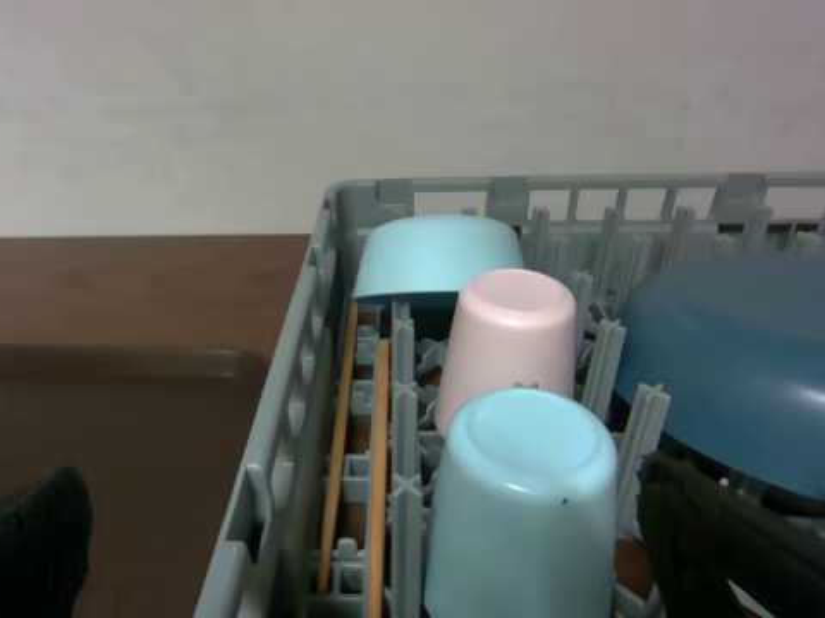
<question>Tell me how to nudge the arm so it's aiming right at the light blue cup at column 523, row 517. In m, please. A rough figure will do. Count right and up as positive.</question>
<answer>(0.05, -0.06)</answer>
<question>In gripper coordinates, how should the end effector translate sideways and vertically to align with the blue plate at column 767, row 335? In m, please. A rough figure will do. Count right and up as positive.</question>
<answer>(0.19, -0.04)</answer>
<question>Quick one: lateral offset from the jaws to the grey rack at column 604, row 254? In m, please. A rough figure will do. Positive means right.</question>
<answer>0.20</answer>
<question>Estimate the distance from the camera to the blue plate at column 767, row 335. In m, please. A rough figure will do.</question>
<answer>0.25</answer>
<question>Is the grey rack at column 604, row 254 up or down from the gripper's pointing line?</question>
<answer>down</answer>
